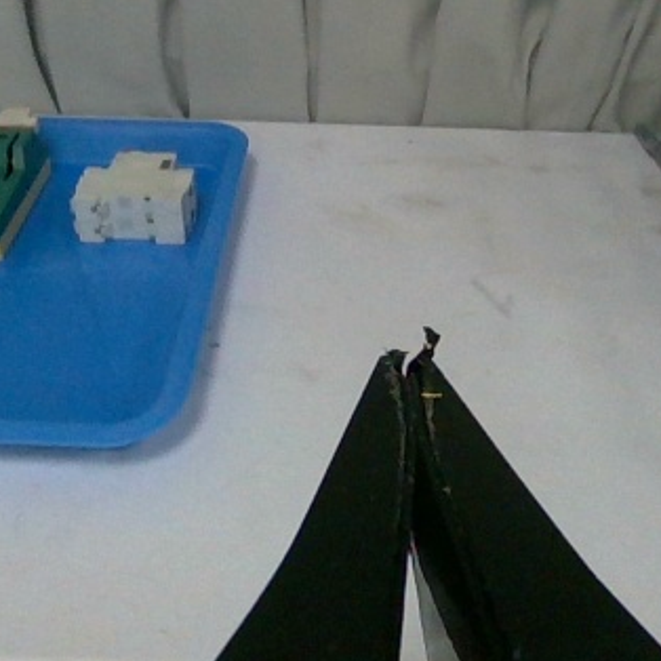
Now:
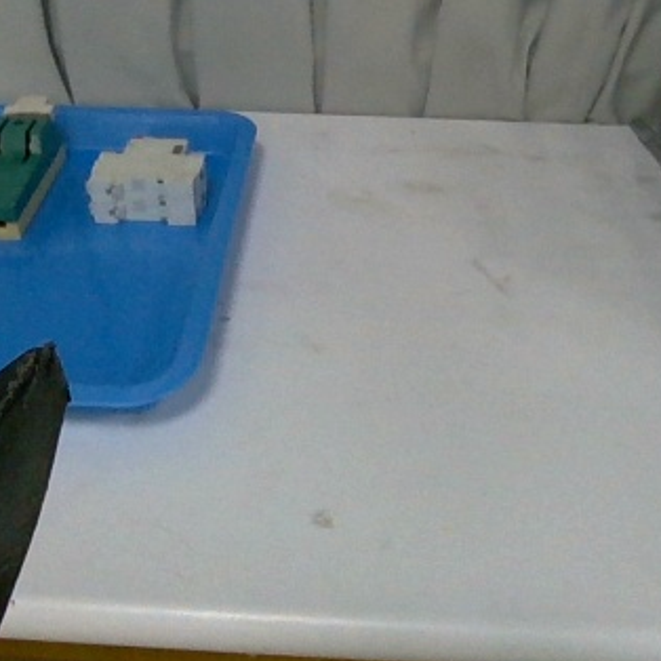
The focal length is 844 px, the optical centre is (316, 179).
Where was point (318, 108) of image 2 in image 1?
[313, 117]
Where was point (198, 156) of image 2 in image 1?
[188, 171]
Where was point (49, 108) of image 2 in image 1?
[33, 120]
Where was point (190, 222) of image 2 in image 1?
[179, 240]
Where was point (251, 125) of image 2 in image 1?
[242, 136]
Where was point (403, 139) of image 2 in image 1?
[400, 150]
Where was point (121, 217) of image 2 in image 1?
[107, 236]
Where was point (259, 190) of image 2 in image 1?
[251, 205]
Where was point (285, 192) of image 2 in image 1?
[278, 207]
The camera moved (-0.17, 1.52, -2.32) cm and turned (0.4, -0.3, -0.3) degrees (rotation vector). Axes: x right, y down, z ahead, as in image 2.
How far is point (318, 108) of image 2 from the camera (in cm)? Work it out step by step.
Same point in image 1: (313, 117)
Lens distortion: small
Corrected for the turn = (313, 117) rotated by (-0.4, 0.3, 0.3) degrees = (318, 123)
Shift in y = 123 - 108 = 15 px
Pixels from centre = 123 - 179 = -56 px
Depth = (focal length * move down - pixels from centre * move ahead) / shift = (844 * 1.52 - (-56) * (-2.32)) / 15 = (1282.88 - 129.92) / 15 = 1152.96 / 15 = 76.9 cm
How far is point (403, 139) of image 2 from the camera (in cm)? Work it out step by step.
Same point in image 1: (400, 150)
Lens distortion: small
Corrected for the turn = (400, 150) rotated by (-0.4, 0.3, 0.3) degrees = (405, 156)
Shift in y = 156 - 139 = 17 px
Pixels from centre = 156 - 179 = -23 px
Depth = (focal length * move down - pixels from centre * move ahead) / shift = (844 * 1.52 - (-23) * (-2.32)) / 17 = (1282.88 - 53.36) / 17 = 1229.52 / 17 = 72.3 cm
